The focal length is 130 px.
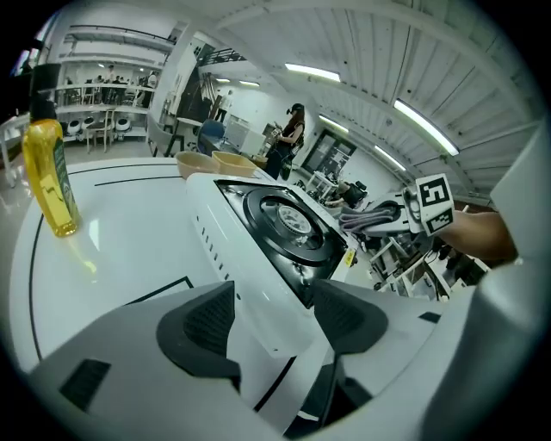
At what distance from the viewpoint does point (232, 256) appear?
111 mm

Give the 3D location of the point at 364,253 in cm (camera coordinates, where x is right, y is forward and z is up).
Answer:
(238.4, 304.6, -92.1)

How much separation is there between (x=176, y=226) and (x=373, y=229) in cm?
38.2

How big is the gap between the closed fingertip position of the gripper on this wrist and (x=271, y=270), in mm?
14

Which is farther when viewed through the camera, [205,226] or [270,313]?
[205,226]

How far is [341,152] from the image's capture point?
15.180 feet

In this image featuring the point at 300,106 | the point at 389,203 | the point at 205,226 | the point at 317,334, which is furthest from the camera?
the point at 300,106

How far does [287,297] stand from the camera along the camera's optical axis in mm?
101

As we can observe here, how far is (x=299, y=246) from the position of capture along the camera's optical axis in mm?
146

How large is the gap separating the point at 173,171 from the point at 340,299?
1.425ft

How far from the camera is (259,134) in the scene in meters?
1.29

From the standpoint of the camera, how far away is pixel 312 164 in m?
5.28

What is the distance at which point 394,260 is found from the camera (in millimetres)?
2659

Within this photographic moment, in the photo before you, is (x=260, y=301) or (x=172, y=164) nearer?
(x=260, y=301)

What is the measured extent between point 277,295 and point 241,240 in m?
0.06

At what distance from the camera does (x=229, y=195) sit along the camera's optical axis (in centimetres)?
15.2

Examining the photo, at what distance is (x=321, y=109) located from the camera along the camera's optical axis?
3.97 m

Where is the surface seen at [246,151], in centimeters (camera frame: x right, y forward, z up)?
(-32.5, 133.1, 76.2)

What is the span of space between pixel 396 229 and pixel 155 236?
0.43 metres

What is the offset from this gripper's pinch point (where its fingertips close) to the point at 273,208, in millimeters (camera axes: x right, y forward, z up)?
(-12, 73, 68)

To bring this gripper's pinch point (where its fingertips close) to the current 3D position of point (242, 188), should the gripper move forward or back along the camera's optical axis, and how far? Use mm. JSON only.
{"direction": "forward", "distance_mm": 126}

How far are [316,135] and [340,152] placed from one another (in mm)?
1252

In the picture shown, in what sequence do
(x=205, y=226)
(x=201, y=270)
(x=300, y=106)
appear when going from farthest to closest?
(x=300, y=106) > (x=201, y=270) > (x=205, y=226)

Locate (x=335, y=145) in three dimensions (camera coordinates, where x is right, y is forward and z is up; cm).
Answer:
(244.3, 465.5, 306.6)

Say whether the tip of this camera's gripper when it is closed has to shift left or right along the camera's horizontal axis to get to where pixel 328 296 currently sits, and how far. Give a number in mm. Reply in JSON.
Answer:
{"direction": "right", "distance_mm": 26}

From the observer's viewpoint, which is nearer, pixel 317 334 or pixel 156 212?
pixel 317 334

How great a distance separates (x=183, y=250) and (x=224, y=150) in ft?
4.08
